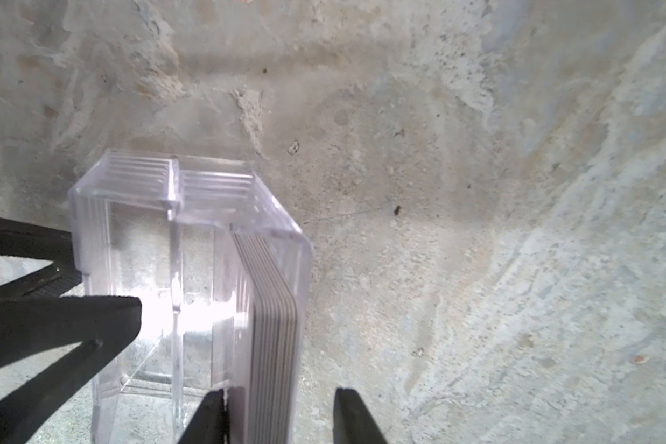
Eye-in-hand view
Quick sanity check: is the cards seen at (265, 349) closer than 1.3 centimeters to the end effector tips?
no
